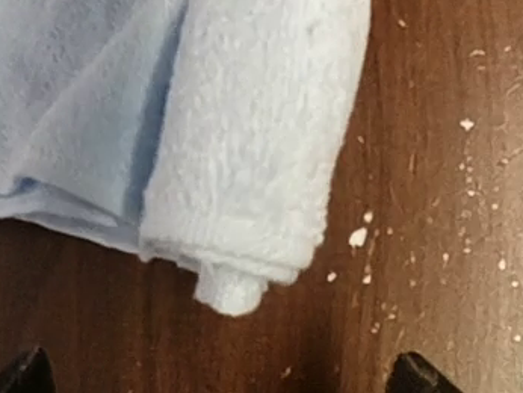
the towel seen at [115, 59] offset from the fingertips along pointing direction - 3.0 in
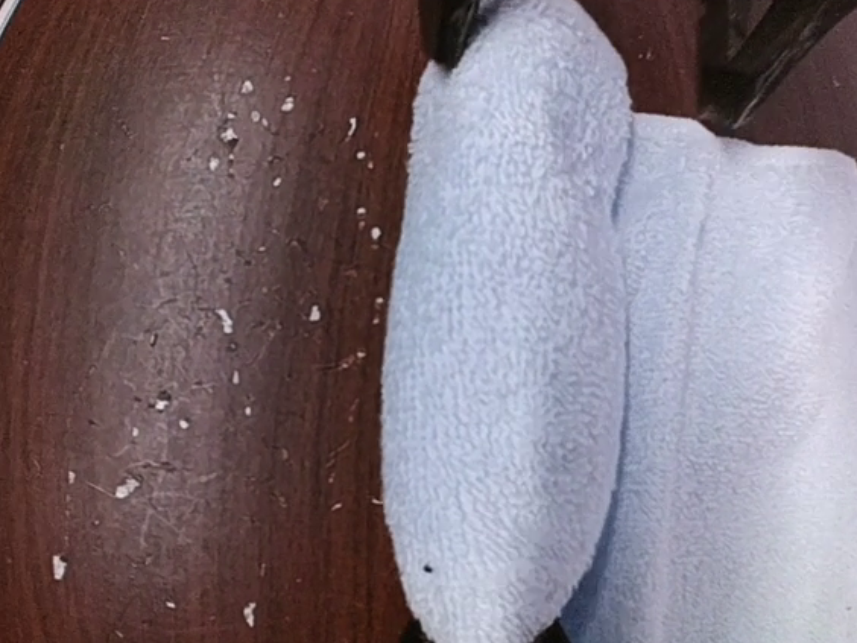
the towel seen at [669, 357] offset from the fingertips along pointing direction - 1.8 in
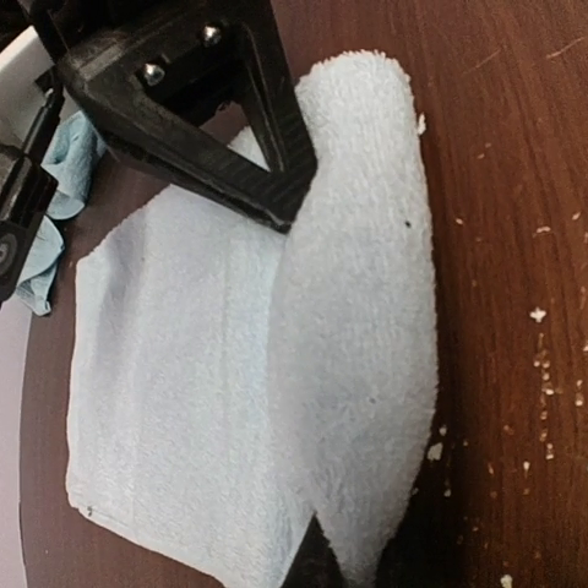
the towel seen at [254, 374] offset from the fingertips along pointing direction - 1.8 in
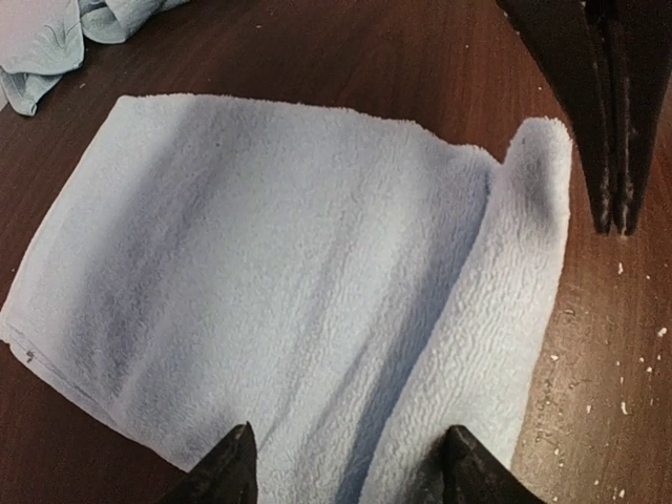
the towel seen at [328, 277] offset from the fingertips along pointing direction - 2.2 in
